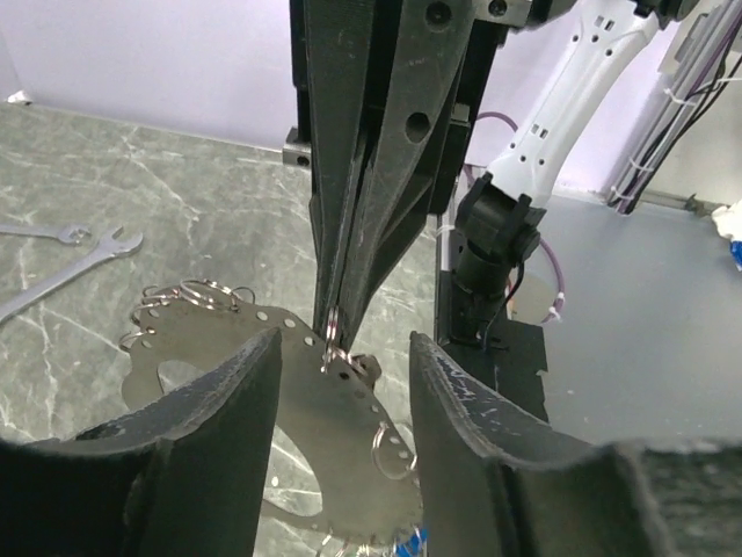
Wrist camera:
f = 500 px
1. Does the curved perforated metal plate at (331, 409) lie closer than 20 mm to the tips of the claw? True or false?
false
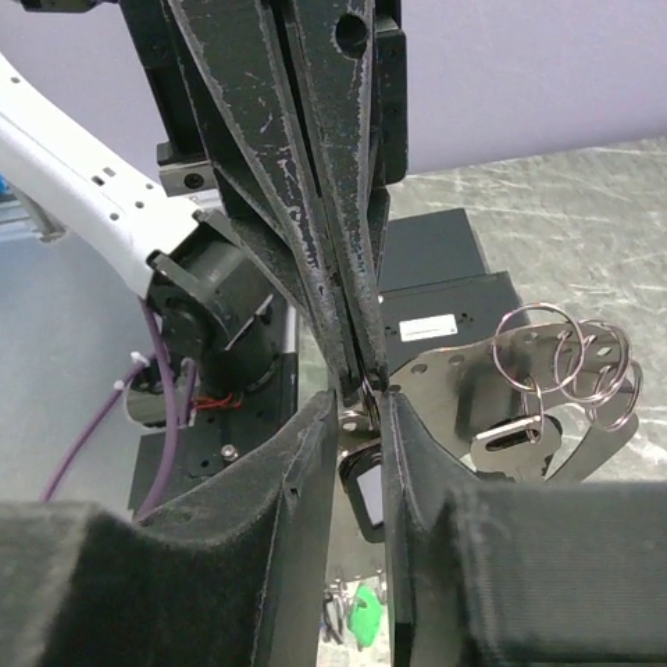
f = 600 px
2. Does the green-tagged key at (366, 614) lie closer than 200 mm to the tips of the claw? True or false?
false
